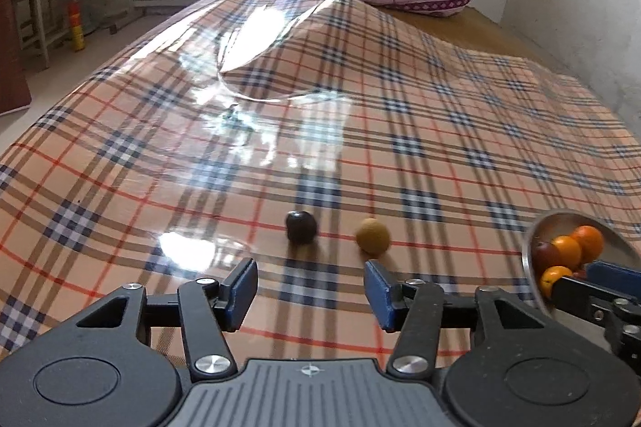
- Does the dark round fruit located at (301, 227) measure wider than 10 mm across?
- Yep
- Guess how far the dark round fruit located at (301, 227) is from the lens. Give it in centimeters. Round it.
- Estimated at 25 cm.
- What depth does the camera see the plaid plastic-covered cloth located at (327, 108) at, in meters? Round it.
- I'd say 0.43 m.
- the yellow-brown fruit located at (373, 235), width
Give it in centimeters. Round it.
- Just about 3 cm.
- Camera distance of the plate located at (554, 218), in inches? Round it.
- The depth is 11 in.
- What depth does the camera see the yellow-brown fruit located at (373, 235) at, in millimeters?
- That's 252 mm.
